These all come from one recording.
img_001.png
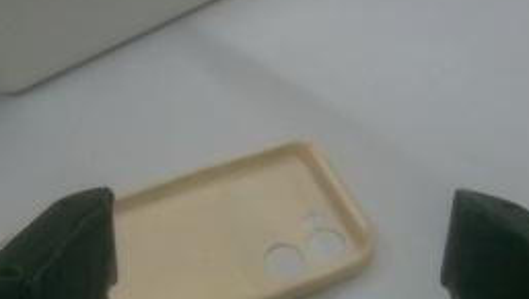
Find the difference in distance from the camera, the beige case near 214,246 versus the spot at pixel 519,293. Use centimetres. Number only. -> 13.3
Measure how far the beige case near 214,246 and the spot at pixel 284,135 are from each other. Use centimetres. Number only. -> 8.1
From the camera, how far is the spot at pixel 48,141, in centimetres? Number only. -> 27.4
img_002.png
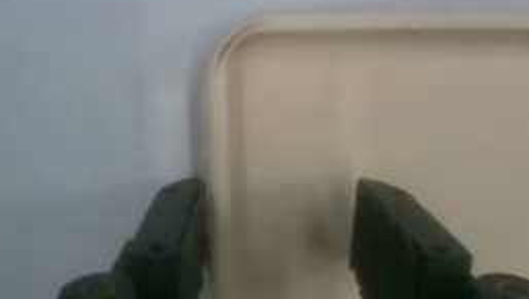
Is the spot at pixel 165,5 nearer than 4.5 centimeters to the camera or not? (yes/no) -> No
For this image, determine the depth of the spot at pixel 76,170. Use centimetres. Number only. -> 10.5
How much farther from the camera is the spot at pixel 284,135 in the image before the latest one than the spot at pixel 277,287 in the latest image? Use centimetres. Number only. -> 14.4
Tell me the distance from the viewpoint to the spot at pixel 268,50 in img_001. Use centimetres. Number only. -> 31.9
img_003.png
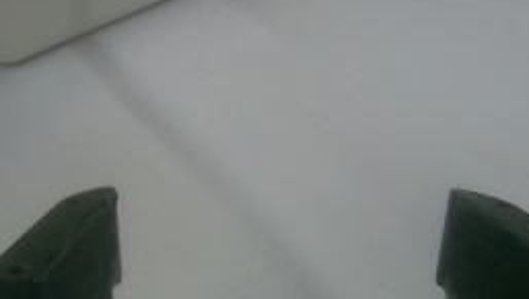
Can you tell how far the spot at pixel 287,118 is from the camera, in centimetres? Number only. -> 25.7
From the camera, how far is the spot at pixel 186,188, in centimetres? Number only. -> 22.6
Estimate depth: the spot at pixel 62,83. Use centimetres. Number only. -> 28.6
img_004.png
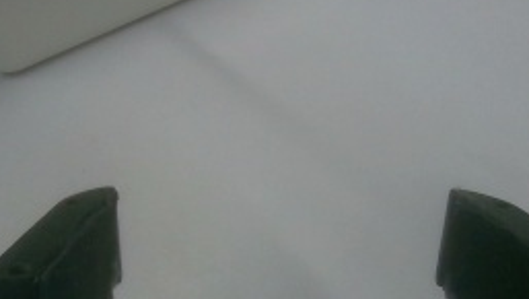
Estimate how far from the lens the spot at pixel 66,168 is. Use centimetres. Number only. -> 24.4
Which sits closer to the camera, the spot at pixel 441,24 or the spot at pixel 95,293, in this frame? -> spot at pixel 95,293
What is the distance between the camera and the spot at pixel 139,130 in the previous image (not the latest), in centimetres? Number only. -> 25.5
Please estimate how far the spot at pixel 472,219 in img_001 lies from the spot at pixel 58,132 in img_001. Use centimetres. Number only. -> 25.8
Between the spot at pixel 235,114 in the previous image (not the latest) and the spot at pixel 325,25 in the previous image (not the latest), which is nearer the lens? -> spot at pixel 235,114 in the previous image (not the latest)
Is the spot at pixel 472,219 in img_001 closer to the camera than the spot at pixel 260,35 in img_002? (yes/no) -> Yes
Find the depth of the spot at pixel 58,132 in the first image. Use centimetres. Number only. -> 27.9
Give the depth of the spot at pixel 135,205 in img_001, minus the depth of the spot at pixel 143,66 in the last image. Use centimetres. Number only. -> -7.2
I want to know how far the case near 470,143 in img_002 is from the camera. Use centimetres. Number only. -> 12.2
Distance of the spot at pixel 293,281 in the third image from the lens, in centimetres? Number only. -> 19.1
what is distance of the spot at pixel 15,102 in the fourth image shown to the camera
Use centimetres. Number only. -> 28.4
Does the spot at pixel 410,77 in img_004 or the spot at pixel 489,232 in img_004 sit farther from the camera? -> spot at pixel 410,77 in img_004
